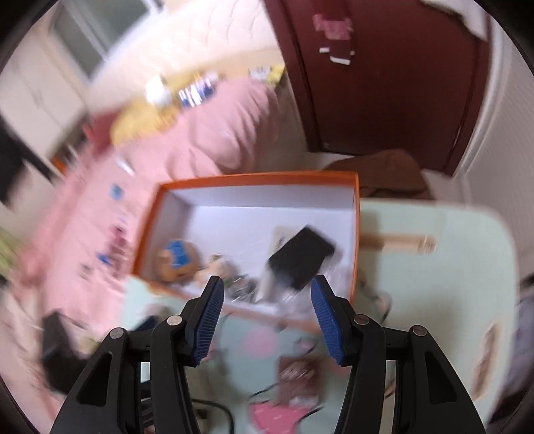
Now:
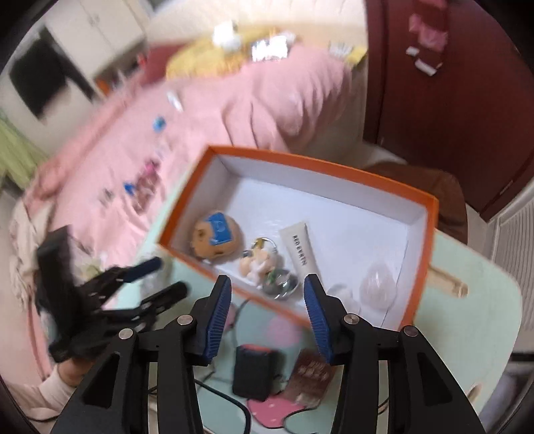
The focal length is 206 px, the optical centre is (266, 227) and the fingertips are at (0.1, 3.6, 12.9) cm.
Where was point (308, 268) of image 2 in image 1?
[266, 270]
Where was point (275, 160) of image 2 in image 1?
[217, 184]
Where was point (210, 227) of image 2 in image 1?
[171, 254]
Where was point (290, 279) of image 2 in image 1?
[250, 282]
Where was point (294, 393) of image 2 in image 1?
[287, 397]
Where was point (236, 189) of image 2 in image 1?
[192, 218]
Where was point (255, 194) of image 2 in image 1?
[208, 218]
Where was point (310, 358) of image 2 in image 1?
[290, 361]
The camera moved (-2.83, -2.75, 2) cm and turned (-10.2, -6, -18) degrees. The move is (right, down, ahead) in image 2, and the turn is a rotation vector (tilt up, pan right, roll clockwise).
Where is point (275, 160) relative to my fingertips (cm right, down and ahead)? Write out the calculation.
Same point in image 1: (217, 184)
Lens distortion: too large to triangulate
Depth by eye ≈ 18.6 cm
Right of the camera ≈ 0.9 cm
Down from the camera ≈ -6.3 cm
From the fingertips = (right, down, depth) − fingertips = (0.9, -6.3, 18.6) − (0.1, 3.6, 12.9) = (0.8, -9.9, 5.7) cm
Between the fingers? no
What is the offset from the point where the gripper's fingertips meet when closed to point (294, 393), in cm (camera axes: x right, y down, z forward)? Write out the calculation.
Same point in image 1: (287, 397)
Lens distortion: too large to triangulate
Depth by eye ≈ 14.1 cm
Right of the camera ≈ 2.6 cm
Down from the camera ≈ 15.2 cm
From the fingertips = (right, down, depth) − fingertips = (2.6, 15.2, 14.1) − (0.1, 3.6, 12.9) = (2.5, 11.6, 1.2) cm
Between the fingers? no
